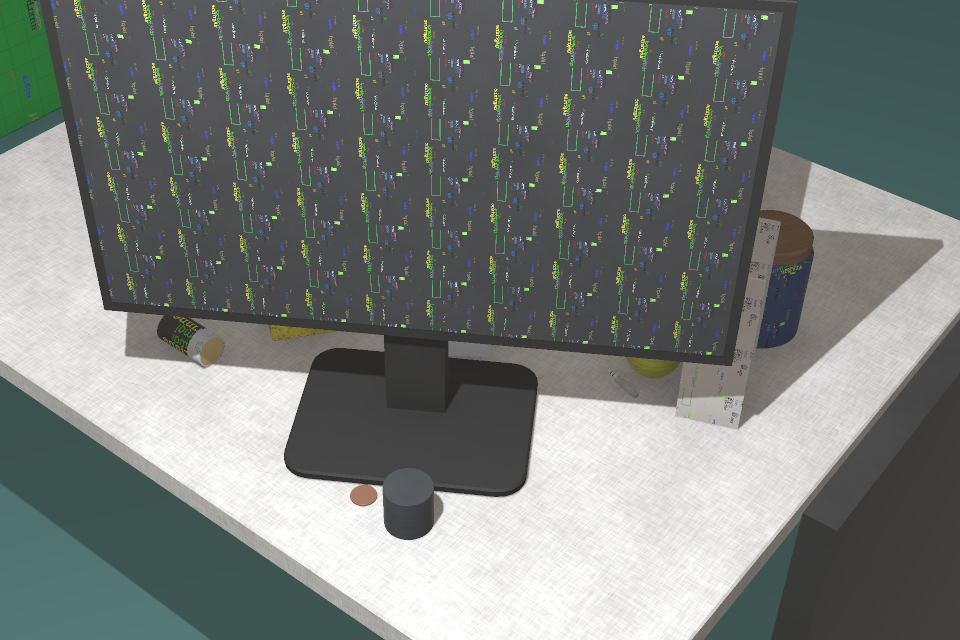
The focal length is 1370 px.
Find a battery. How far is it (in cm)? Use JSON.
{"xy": [191, 339], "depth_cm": 132.1}
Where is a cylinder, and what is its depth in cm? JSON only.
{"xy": [408, 503], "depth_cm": 114.5}
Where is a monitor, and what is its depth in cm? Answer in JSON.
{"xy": [427, 194], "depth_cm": 110.6}
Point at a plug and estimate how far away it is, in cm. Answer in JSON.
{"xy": [624, 384], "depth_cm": 131.5}
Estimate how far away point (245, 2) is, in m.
1.014
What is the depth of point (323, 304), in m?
1.195
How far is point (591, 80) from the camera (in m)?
1.022
